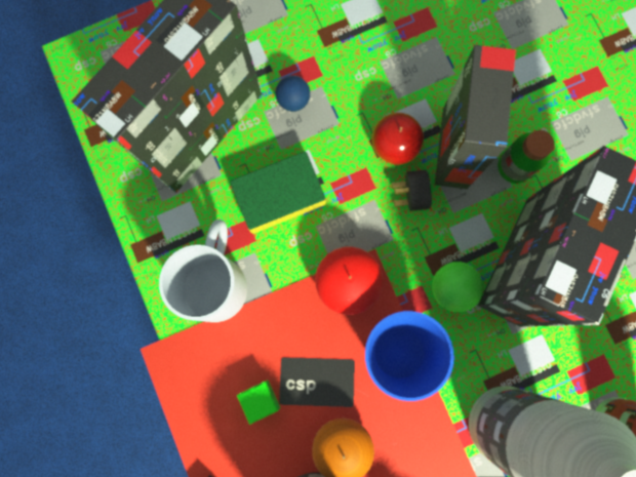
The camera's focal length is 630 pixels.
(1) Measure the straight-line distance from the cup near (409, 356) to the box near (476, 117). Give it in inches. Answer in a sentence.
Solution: distance from the cup near (409, 356) to the box near (476, 117) is roughly 11.3 inches
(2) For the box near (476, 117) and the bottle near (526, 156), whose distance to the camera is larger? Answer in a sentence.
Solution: Given the box near (476, 117) and the bottle near (526, 156), the farther one from the lens is the bottle.
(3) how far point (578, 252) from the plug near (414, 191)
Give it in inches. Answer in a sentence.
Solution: The direct distance between point (578, 252) and the plug near (414, 191) works out to 9.2 inches.
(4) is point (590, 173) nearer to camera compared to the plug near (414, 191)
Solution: yes
